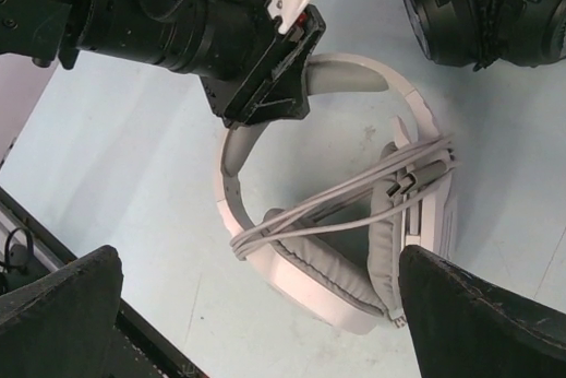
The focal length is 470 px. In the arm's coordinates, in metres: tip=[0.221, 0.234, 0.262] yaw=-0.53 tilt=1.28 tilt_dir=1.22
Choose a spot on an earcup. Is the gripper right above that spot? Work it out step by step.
Earcup: at (305, 252)
Going straight down, the gripper lands at: (427, 321)
Error right in the image ≈ -0.061 m
Error up in the image ≈ 0.043 m
Image right, in the arm's axes = (cos(yaw), sin(yaw)) = (cos(-0.53), sin(-0.53)) = (0.863, -0.506)
Image up, in the arm's axes = (-sin(yaw), cos(yaw)) = (0.506, 0.863)
Move = error right × image right + error up × image up = -0.061 × (0.863, -0.506) + 0.043 × (0.506, 0.863) = (-0.031, 0.068) m
New position = tip + move = (0.221, 0.234) + (-0.031, 0.068) = (0.190, 0.302) m
Distance to move = √((-0.031)² + 0.068²) = 0.075 m
Lined up (within 0.02 m)? 0.075 ≥ 0.02, so no
